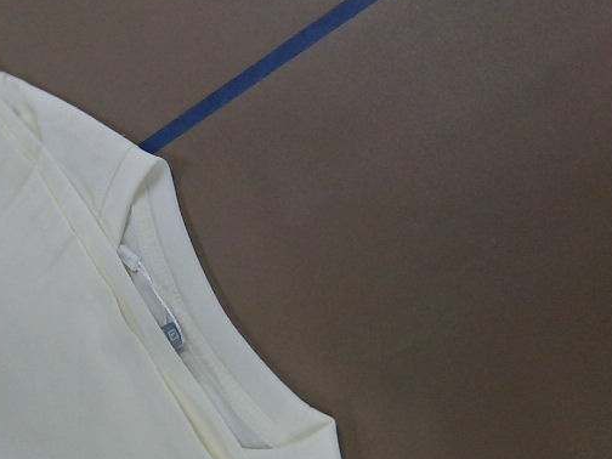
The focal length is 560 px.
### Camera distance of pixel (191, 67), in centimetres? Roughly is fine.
31

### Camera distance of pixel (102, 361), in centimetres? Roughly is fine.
31

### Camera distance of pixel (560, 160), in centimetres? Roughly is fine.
25

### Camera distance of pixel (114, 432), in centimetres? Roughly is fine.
31

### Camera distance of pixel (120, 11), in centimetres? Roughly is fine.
32

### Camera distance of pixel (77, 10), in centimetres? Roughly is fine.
33

